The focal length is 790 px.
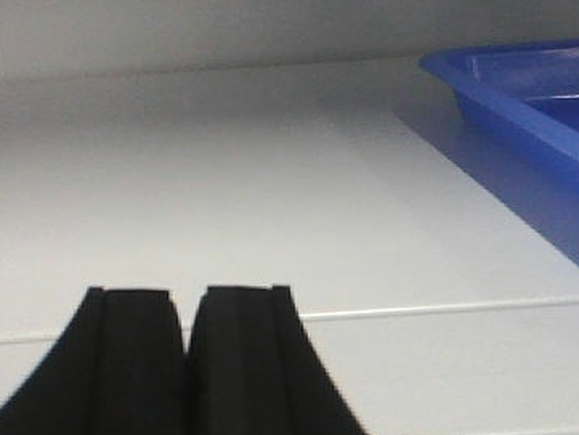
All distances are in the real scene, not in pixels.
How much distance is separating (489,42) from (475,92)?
252 millimetres

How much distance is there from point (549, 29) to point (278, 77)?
0.209 metres

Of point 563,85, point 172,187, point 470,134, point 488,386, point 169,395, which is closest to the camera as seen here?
point 169,395

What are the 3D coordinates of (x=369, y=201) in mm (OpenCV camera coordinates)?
(32, -7, 324)

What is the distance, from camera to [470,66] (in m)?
0.423

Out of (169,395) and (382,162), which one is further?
(382,162)

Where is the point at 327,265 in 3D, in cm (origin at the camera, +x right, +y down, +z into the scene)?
(1.3, 1.6, 27.3)

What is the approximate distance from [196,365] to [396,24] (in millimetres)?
511

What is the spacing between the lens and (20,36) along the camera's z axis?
530 millimetres

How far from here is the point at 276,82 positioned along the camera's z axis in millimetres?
513

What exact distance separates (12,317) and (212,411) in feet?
0.575

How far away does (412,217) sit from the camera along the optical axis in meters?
0.309

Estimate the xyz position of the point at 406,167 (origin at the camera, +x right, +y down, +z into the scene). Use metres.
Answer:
(0.051, -0.022, 0.358)

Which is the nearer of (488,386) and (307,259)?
(488,386)

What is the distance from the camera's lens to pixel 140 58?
1.806 feet

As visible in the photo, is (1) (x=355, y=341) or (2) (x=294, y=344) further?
(1) (x=355, y=341)

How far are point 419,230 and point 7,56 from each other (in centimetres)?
35.9

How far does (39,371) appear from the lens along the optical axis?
0.090 m

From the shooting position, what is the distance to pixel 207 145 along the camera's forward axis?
398 mm

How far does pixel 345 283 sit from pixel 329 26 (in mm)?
342

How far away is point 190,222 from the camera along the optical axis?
0.309m

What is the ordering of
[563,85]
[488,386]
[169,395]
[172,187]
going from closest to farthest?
[169,395] < [488,386] < [172,187] < [563,85]

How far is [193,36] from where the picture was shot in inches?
21.70
